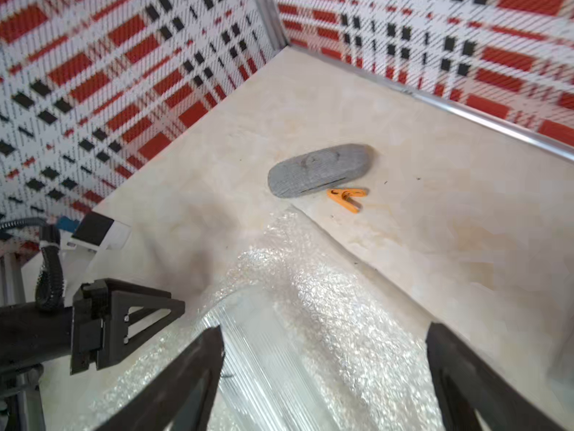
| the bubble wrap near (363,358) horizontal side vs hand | right |
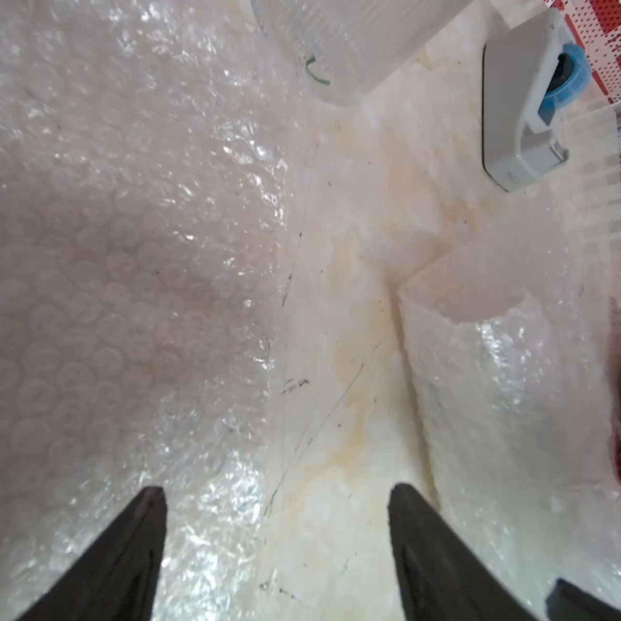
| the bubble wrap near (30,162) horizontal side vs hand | left |
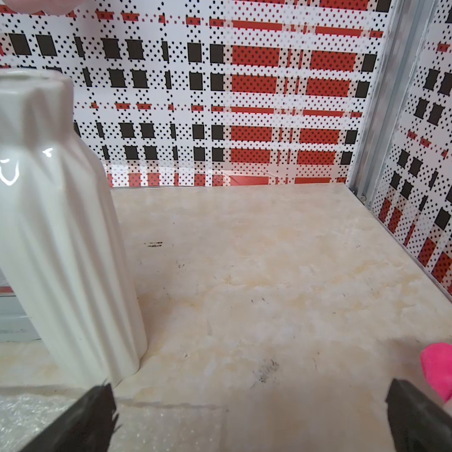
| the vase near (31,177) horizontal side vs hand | left |
